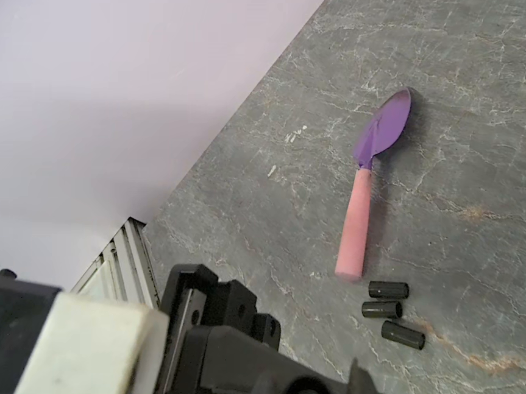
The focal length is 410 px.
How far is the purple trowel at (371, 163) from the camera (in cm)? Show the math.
True span ≈ 19.7 cm
Opposite edges: (339, 276), (391, 96)
Apparent span = √((391 - 339)² + (276 - 96)²) = 187 px
Depth = focal length · true span / apparent span = 410 · 19.7 / 187 = 43.2 cm
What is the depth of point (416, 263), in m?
0.364
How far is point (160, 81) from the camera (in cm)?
61.2
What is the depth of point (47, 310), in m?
0.083
